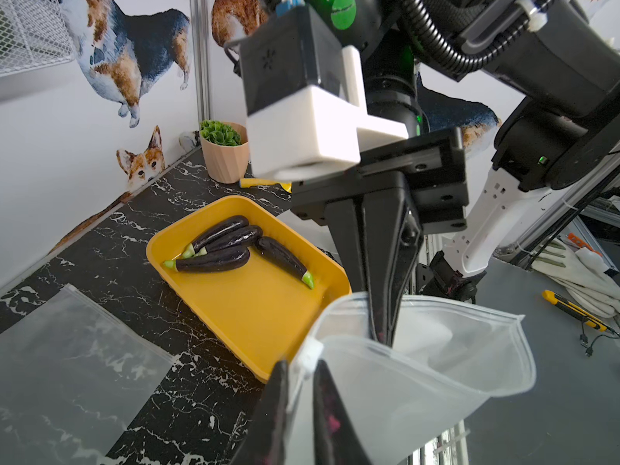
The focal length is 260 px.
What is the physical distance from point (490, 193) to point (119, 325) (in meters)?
0.62

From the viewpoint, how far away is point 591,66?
21.3 cm

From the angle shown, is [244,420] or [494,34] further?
[244,420]

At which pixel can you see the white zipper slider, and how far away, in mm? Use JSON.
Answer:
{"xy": [310, 350], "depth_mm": 95}

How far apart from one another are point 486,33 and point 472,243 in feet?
1.14

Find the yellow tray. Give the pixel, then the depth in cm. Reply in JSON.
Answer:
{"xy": [252, 306], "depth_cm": 49.7}

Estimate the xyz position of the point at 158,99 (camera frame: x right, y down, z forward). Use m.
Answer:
(-0.376, -0.309, 0.626)

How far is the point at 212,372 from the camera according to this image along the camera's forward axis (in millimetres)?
417

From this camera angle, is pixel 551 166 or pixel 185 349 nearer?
pixel 551 166

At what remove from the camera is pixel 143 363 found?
0.40 metres

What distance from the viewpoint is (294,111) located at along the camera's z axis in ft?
0.24

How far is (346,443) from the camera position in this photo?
0.06m

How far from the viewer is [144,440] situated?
0.35 meters

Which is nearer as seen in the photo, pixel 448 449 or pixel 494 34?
pixel 494 34

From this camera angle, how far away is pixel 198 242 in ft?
1.76

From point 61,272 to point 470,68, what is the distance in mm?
654

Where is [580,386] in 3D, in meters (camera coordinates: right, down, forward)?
(0.547, 0.290, 0.552)

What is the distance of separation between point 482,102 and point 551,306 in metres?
0.51

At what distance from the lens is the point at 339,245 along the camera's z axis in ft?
0.47
